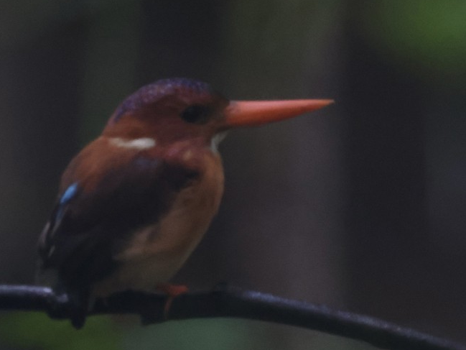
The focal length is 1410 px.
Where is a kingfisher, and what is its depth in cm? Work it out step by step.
Location: (145, 192)
Opposite edges: (57, 291), (227, 99)
Size in pixels = √((227 − 57)² + (291 − 99)²) = 256 px
Actual size ≈ 7.6 cm
Depth = focal length × actual size ÷ size in pixels = 1410 × 7.6 ÷ 256 = 41.9 cm
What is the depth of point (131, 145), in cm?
44.1
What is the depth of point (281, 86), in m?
0.499
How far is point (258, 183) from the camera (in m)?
0.543
